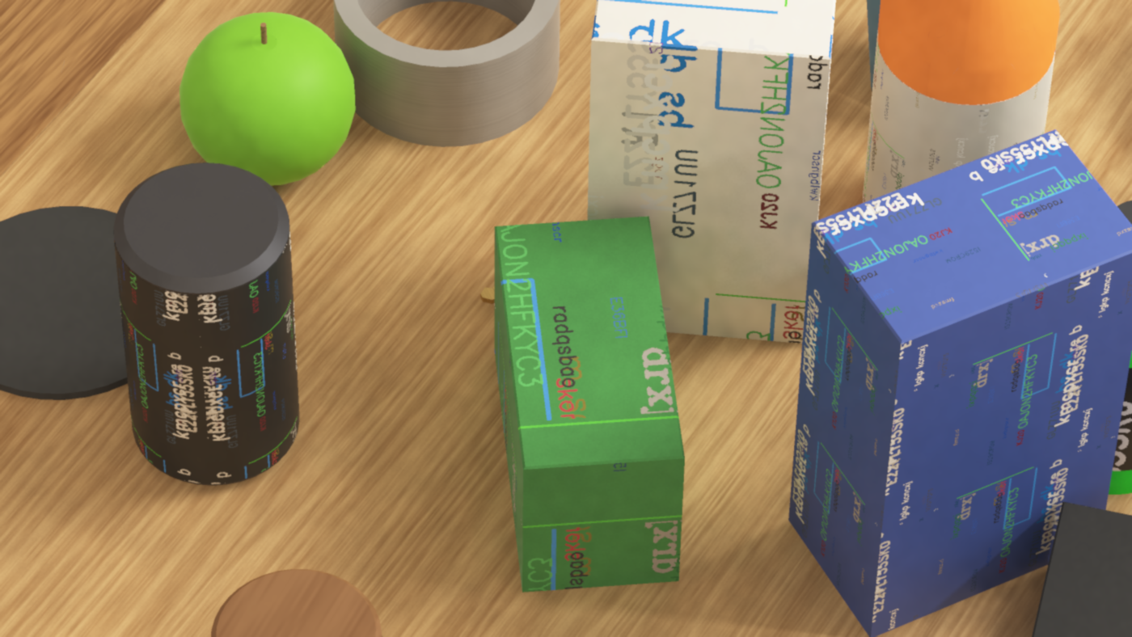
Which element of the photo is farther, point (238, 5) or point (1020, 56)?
point (238, 5)

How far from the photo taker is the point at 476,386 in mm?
1816

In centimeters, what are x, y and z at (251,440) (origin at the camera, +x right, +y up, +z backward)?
(-12.2, -4.7, -176.2)

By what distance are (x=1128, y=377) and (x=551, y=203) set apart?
0.275m

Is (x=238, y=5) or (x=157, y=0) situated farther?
(x=157, y=0)

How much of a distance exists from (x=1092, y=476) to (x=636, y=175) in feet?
0.691

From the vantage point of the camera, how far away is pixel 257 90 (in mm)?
1837

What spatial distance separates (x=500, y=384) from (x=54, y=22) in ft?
4.707

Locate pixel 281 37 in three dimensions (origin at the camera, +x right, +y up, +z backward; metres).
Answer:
(-0.115, 0.114, -1.849)

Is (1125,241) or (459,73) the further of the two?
(459,73)

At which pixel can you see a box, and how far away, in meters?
(959, 378), 1.638 meters

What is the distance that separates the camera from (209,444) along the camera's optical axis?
1.757 metres

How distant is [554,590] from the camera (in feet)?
5.742

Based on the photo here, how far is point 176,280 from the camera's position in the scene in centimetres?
169.1

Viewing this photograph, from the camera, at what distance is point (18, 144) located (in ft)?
10.185

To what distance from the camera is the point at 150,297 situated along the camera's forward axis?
170.0cm

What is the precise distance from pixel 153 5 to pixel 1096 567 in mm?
1593

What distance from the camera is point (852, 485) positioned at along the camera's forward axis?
169.6 centimetres
